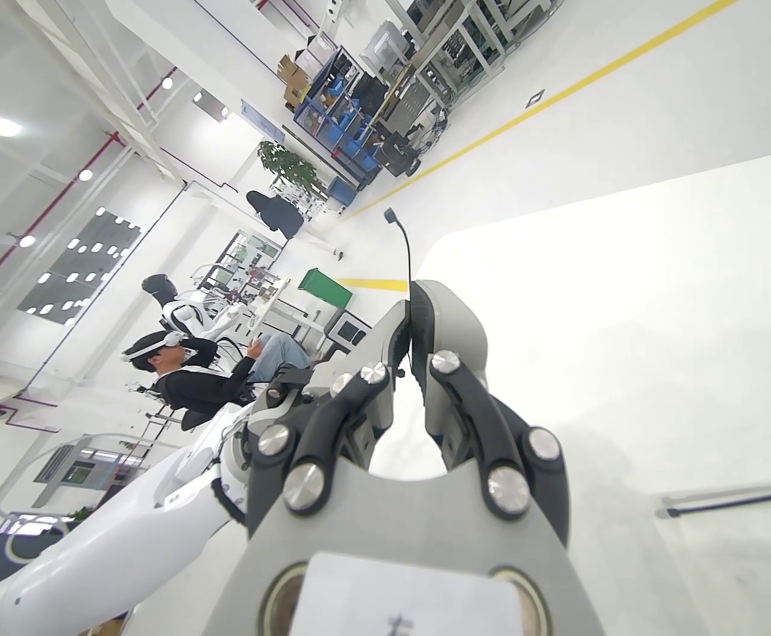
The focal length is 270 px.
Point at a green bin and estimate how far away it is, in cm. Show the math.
Position in the image: (326, 289)
Edge pixels: (304, 276), (349, 300)
Size in pixels = √((349 - 304)² + (300 - 276)²) = 51 px
Actual size ≈ 48.9 cm
Depth = focal length × actual size / size in pixels = 270 × 48.9 / 51 = 258.9 cm
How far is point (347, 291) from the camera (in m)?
2.715
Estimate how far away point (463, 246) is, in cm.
51.0
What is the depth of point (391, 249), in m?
2.666
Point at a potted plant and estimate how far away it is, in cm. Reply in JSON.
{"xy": [288, 166], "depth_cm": 489.1}
